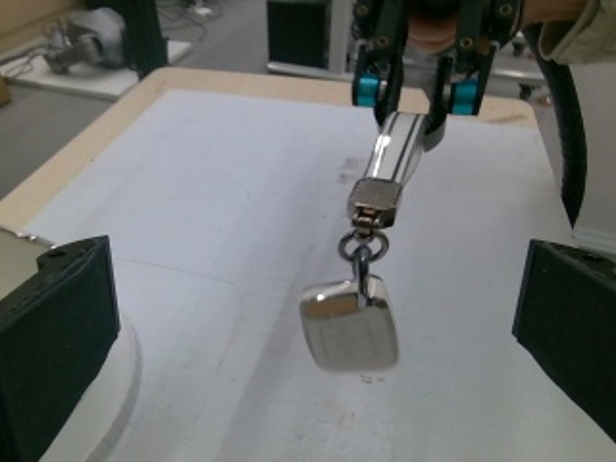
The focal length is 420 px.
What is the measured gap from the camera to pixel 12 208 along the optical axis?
42.7cm

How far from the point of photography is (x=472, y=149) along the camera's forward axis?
504 mm

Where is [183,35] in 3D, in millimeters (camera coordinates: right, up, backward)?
(-819, 1286, -2681)

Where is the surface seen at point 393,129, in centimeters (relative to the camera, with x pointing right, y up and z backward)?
(3.8, 4.6, -19.3)

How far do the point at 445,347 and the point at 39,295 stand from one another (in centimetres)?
29.4

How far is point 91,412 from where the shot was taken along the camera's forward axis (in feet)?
0.809

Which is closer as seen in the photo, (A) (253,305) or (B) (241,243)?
(A) (253,305)

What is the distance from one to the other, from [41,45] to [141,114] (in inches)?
98.46

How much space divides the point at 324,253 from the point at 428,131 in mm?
189

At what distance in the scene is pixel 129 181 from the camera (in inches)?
17.32

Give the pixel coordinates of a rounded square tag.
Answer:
[349, 326]

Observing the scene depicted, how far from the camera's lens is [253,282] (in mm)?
346

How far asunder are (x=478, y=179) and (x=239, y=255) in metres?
0.269

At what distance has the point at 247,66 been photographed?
2353 mm

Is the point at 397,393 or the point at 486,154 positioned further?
the point at 486,154

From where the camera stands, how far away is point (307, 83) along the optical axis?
65.4 cm

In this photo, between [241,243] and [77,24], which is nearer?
[241,243]

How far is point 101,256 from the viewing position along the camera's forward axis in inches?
3.10
